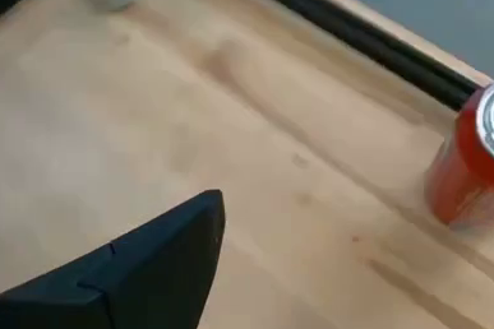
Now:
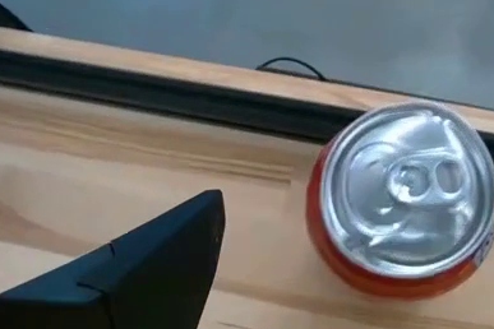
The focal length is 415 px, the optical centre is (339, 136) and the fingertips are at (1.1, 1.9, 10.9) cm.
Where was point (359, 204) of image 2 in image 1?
out of view
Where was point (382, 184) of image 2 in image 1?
out of view
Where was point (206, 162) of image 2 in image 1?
[366, 88]
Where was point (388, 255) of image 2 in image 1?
out of view
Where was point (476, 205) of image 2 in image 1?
out of view
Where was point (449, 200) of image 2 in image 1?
out of view
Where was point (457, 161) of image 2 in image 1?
out of view
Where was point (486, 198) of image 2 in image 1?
out of view
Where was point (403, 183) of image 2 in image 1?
out of view
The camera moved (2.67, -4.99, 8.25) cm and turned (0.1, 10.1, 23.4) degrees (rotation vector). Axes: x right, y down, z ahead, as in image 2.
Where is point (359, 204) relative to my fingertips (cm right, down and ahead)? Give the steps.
Match in image 1: out of view, so can't triangulate
Depth by eye ≈ 12.1 cm
Right of the camera = (x - centre x) · depth / focal length = (359 - 339) · 12.1 / 415 = 0.6 cm
Down from the camera = (y - centre y) · depth / focal length = (204 - 136) · 12.1 / 415 = 2.0 cm
Offset = (right, down, depth) - fingertips = (0.6, 2.0, 12.1) - (1.1, 1.9, 10.9) = (-0.5, 0.1, 1.2) cm
Would the fingertips close on that exact spot? maybe
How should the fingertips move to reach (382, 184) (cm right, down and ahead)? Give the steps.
Match in image 1: out of view, so can't triangulate
Depth by eye ≈ 12.2 cm
Right of the camera = (x - centre x) · depth / focal length = (382 - 339) · 12.2 / 415 = 1.3 cm
Down from the camera = (y - centre y) · depth / focal length = (184 - 136) · 12.2 / 415 = 1.4 cm
Offset = (right, down, depth) - fingertips = (1.3, 1.4, 12.2) - (1.1, 1.9, 10.9) = (0.2, -0.5, 1.3) cm
Would the fingertips close on that exact spot? maybe
